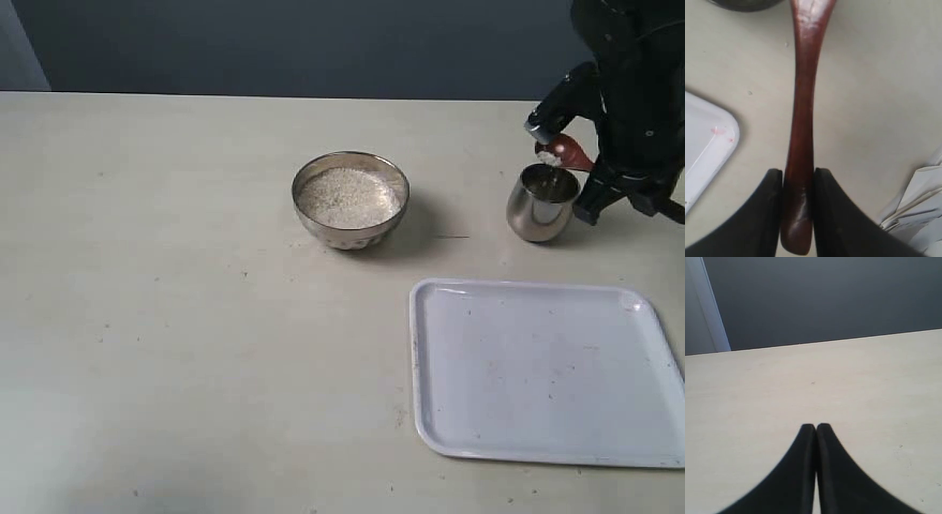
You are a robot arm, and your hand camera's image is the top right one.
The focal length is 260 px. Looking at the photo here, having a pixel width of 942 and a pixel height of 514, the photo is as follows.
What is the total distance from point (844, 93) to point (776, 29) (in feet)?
0.337

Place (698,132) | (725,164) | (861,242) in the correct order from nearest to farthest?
1. (861,242)
2. (698,132)
3. (725,164)

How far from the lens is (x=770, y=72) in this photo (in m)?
0.219

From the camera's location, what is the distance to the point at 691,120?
0.673ft

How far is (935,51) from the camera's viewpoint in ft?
1.014

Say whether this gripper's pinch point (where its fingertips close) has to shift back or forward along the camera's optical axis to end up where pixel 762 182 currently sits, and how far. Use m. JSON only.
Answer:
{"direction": "back", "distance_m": 0.020}

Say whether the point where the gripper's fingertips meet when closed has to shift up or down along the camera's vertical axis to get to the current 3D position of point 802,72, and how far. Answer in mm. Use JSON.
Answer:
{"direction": "up", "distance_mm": 48}

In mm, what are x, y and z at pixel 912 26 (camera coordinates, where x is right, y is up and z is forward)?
(100, 104, 271)

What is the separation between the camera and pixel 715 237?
67 millimetres

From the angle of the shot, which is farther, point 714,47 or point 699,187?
point 699,187

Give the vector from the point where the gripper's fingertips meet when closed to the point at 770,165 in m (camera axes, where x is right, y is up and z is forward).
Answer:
(-0.039, -0.011, 0.154)

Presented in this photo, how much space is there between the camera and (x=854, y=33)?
0.791 feet

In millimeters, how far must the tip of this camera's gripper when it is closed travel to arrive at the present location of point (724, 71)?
122

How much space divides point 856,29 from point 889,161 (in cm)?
21.5

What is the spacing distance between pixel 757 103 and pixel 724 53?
0.172 feet

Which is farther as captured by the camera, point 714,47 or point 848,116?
point 848,116

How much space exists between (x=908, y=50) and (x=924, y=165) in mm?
225

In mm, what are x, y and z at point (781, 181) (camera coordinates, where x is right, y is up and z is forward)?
(-12, -21, 103)

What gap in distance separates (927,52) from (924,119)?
4.05 inches

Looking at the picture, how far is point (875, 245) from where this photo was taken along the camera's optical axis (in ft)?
0.216

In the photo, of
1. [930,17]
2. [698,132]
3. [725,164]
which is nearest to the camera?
[698,132]

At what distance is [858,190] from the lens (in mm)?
387

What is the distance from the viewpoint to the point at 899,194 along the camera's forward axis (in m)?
0.454

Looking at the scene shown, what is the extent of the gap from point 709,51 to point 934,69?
10.29 inches

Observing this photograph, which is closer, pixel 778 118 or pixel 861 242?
pixel 861 242

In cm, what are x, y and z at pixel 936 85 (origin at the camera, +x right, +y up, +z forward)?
(15.7, 5.6, 34.5)

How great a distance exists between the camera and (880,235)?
71mm
